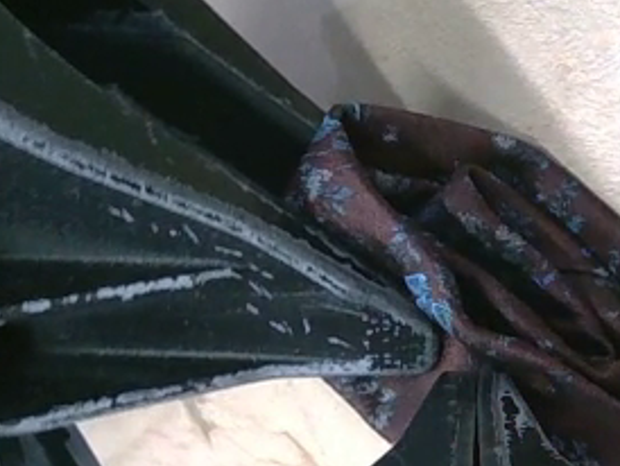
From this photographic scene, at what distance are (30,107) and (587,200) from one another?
0.087m

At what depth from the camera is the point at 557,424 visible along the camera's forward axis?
13.7 centimetres

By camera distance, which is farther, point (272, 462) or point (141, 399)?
point (272, 462)

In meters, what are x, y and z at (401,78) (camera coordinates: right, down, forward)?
(0.019, -0.031, 0.179)

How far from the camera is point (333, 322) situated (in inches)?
5.75

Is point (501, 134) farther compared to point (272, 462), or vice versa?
point (272, 462)

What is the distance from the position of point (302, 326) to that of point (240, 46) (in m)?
0.049

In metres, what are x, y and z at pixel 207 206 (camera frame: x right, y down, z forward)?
(-0.014, -0.004, 0.132)

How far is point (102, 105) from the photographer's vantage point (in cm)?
12.9

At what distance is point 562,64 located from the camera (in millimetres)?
150

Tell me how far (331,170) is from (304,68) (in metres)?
0.062

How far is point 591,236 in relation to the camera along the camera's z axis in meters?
0.147

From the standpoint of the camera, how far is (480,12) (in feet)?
0.531

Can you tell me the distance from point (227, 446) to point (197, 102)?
13.0 centimetres

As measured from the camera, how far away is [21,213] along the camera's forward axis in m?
0.139

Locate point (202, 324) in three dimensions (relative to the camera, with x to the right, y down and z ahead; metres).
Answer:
(-0.017, 0.015, 0.151)

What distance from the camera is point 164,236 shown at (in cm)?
13.9

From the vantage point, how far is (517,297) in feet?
0.476

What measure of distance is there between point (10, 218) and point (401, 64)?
0.079 metres

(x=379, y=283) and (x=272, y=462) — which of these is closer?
(x=379, y=283)
